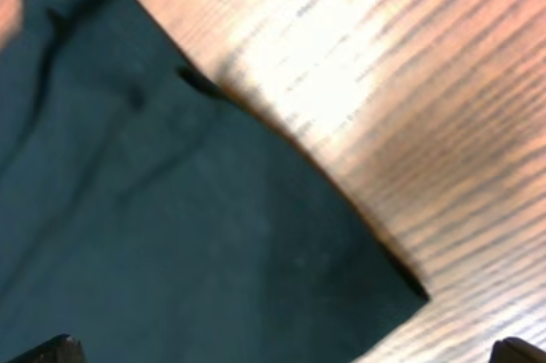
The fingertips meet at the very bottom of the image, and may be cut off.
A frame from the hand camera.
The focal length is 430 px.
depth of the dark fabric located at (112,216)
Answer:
It's about 24.6cm away.
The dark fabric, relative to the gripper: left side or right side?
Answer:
Pretty sure it's left.
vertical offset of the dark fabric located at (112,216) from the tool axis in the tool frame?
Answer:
Go 3.9cm down.
